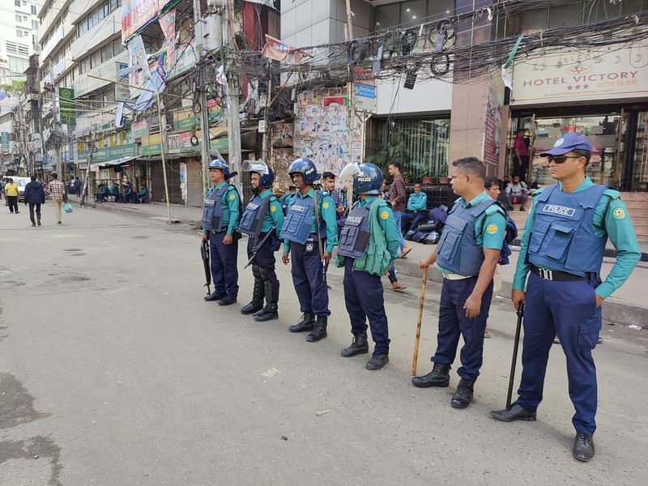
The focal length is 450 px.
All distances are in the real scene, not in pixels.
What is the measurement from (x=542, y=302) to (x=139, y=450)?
2577 mm

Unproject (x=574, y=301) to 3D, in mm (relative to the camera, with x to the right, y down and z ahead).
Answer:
(1449, 339, 2582)

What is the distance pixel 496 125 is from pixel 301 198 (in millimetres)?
10858

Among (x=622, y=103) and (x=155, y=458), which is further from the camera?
(x=622, y=103)

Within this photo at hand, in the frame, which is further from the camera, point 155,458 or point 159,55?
point 159,55

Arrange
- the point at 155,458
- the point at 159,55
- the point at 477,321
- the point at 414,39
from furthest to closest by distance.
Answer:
1. the point at 159,55
2. the point at 414,39
3. the point at 477,321
4. the point at 155,458

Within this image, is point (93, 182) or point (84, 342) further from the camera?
point (93, 182)

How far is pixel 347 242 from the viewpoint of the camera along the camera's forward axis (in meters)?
3.87

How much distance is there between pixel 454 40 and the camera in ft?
35.8

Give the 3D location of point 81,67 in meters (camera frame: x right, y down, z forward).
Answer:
(-19.01, -13.74, 35.00)

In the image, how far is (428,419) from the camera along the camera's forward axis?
9.92ft

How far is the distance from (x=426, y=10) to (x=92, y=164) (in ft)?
93.7

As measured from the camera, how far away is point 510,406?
3055 mm

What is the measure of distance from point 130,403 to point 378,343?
2.01 meters

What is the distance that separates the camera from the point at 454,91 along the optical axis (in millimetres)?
13008

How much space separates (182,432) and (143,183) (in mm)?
28592

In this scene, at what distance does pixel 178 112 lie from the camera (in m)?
22.5

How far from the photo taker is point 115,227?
14414 millimetres

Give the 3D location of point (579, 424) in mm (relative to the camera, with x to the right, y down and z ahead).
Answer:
(1525, 1080, 2666)

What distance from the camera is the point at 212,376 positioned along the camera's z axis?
3.63 metres

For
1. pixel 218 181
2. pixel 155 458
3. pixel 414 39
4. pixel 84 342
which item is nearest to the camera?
pixel 155 458

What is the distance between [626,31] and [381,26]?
830cm

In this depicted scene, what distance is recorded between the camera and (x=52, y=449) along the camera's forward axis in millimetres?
2633
